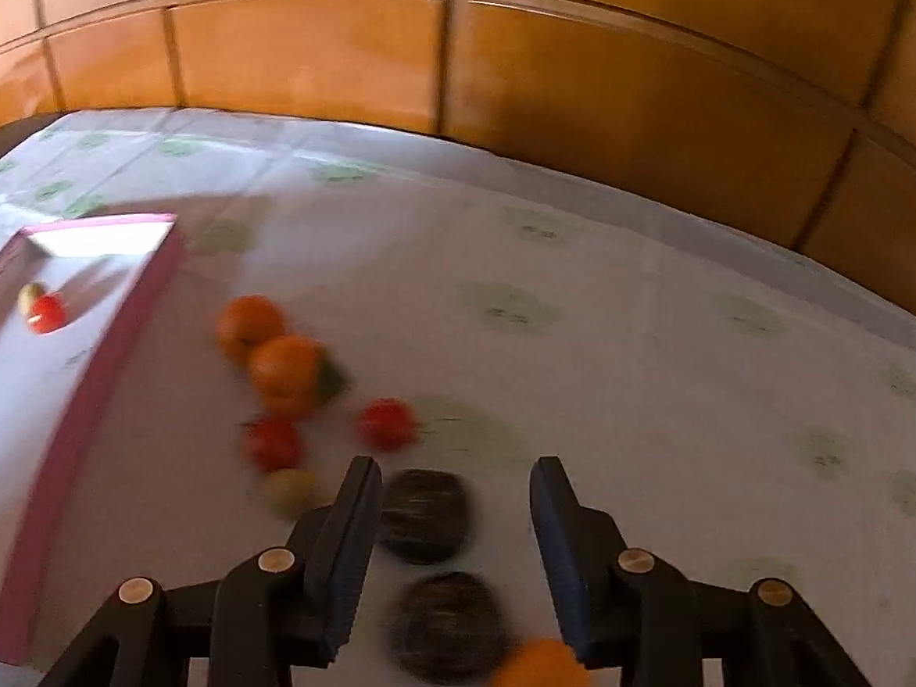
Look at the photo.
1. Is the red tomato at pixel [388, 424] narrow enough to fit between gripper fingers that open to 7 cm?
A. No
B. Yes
B.
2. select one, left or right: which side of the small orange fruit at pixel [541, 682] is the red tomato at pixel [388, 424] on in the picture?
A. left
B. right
A.
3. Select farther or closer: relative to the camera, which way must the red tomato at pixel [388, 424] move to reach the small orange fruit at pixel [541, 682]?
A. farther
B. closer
B.
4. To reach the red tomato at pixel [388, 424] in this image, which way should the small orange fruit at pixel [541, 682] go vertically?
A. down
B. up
B.
